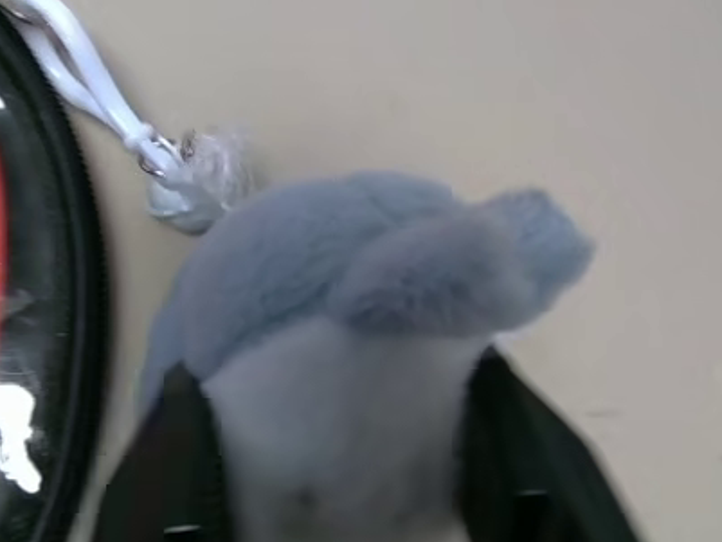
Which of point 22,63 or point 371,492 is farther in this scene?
point 22,63

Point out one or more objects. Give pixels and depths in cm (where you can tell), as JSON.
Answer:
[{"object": "white cord", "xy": [80, 69]}, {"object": "fluffy ball", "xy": [337, 400], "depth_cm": 11.1}]

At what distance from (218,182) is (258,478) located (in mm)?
77

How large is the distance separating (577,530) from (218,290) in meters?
0.07

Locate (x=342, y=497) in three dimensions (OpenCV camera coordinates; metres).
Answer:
(-0.003, 0.037, 0.113)

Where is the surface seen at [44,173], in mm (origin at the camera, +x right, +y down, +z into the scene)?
(-72, -22, 158)

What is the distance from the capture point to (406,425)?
0.375 feet

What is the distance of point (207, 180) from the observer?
0.16 m

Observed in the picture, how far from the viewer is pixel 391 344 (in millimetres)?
113

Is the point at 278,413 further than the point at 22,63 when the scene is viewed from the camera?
No

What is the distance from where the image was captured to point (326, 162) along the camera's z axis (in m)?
0.17

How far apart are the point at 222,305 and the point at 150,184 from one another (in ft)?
0.18

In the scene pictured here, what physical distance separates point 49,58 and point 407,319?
0.352ft

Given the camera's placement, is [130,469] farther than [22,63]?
No

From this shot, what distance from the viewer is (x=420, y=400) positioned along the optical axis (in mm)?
115

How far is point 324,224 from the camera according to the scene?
0.12 metres

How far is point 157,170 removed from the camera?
161 mm

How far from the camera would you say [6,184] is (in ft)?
0.52
